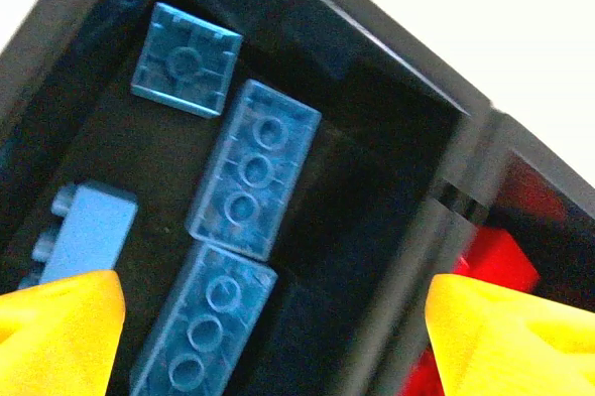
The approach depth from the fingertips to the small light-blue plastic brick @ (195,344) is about 2.7 cm.
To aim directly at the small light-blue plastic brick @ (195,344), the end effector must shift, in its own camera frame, down.
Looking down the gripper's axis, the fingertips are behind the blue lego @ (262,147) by 7.5 cm.
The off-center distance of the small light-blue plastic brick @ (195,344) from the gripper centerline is 3.0 cm to the left.
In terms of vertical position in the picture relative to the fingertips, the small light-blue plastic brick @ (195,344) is further down.
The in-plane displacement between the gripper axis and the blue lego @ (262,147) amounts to 0.6 cm to the left and 0.2 cm up.
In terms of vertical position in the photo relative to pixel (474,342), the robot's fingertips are further up.
